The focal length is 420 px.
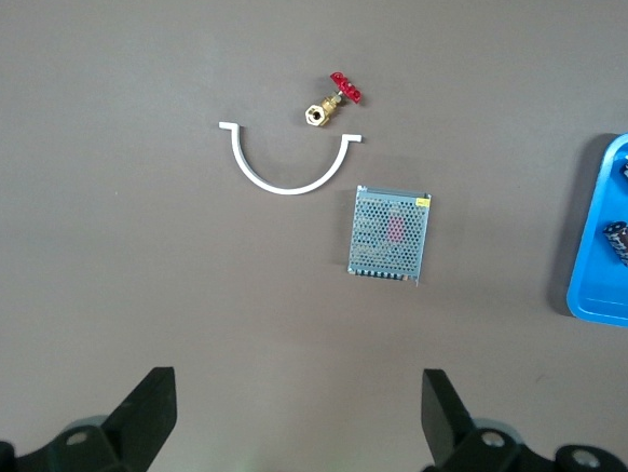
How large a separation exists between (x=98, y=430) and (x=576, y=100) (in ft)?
2.131

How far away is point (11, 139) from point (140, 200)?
0.214 m

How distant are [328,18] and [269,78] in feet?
0.371

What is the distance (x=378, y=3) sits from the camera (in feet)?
1.818

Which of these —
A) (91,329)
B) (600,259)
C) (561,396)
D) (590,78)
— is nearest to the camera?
(590,78)

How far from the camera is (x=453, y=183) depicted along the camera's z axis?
0.588 meters

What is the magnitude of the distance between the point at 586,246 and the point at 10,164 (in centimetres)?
84.5

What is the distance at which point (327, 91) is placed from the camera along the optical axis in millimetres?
581

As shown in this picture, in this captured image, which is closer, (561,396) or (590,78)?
(590,78)

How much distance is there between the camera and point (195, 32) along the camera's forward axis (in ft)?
1.910

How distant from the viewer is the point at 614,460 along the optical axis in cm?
9.4

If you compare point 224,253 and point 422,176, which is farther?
point 224,253

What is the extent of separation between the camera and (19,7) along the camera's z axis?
59.7 centimetres

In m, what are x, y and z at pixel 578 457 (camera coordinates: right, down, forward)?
(0.062, 0.052, 0.096)

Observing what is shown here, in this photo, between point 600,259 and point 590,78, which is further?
point 600,259

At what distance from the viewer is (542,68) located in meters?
0.551

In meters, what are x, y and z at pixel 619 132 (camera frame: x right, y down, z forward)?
(0.420, -0.142, 0.557)

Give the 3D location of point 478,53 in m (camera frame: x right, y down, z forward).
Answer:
(0.222, -0.247, 0.554)

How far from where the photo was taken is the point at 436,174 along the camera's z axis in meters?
0.588

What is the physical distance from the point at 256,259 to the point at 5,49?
471mm

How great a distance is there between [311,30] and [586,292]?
1.779 ft

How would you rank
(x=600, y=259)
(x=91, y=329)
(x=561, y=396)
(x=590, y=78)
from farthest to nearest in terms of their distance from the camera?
(x=91, y=329) → (x=561, y=396) → (x=600, y=259) → (x=590, y=78)

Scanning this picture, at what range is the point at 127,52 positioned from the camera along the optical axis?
23.44 inches
